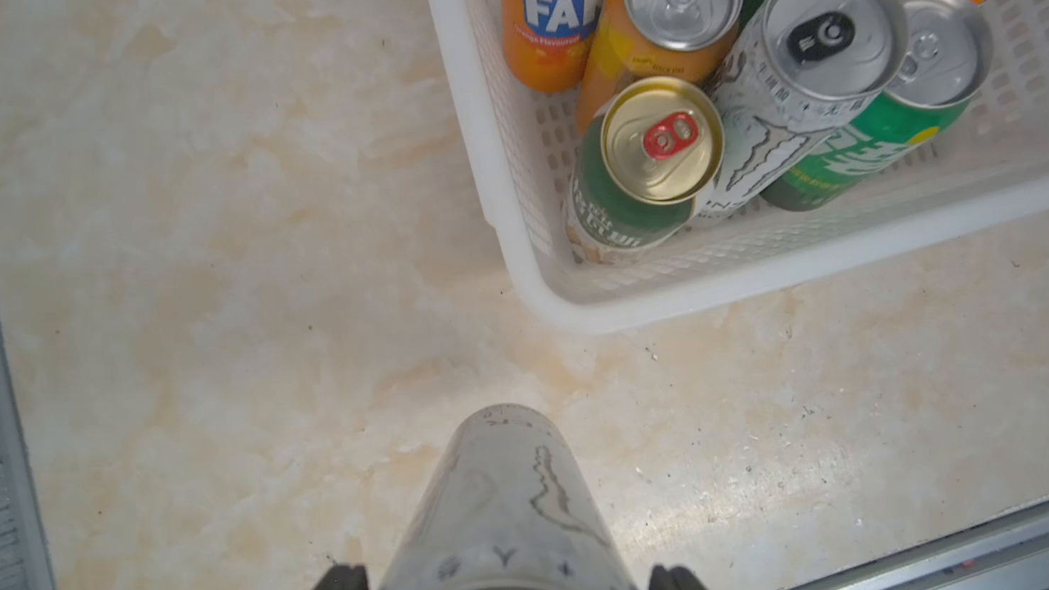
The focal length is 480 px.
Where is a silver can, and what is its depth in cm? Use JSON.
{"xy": [816, 55], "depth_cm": 18.1}
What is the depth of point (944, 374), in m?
0.31
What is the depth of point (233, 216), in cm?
33.6
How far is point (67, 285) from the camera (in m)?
0.34
